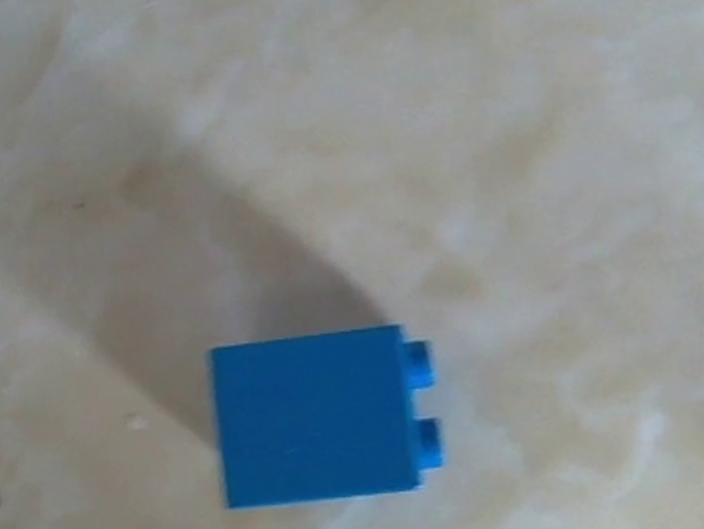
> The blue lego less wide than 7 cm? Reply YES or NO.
YES.
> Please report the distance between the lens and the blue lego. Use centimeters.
~14.9 cm.
